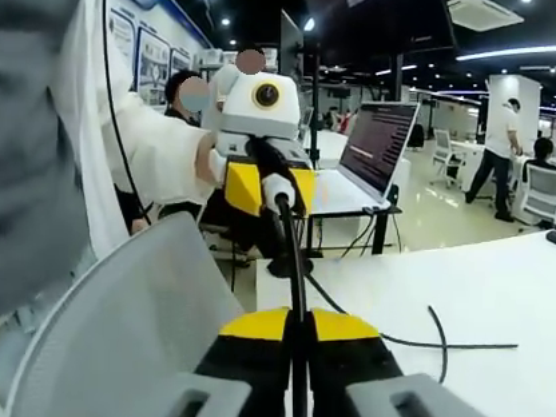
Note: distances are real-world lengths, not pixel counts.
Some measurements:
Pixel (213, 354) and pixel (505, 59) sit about 6384 mm from each other.
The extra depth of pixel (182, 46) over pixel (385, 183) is 2581 mm.
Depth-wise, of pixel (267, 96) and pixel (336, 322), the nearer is pixel (336, 322).
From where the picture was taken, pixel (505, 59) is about 3567 mm away.
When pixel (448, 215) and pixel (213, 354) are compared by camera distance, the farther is pixel (448, 215).
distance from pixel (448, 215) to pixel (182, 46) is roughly 4079 mm
